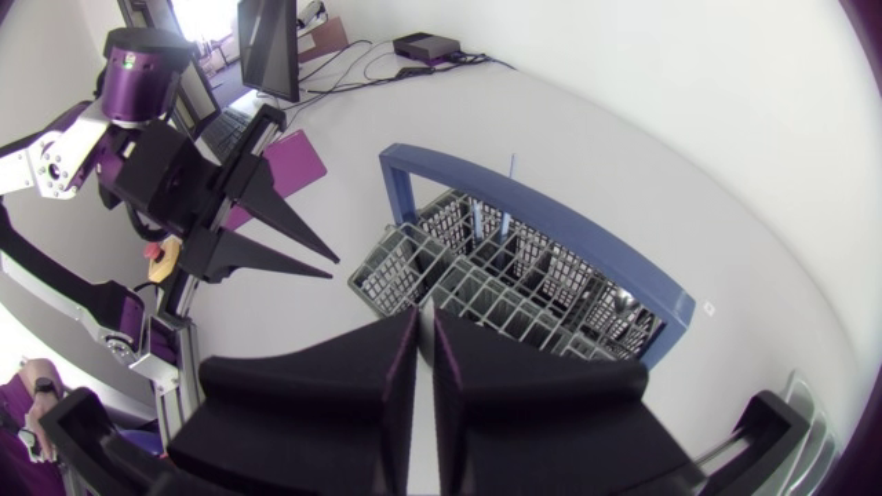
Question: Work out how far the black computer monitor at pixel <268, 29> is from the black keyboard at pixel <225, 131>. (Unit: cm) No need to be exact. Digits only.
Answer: 35

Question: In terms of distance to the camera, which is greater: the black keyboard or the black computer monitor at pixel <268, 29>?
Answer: black keyboard

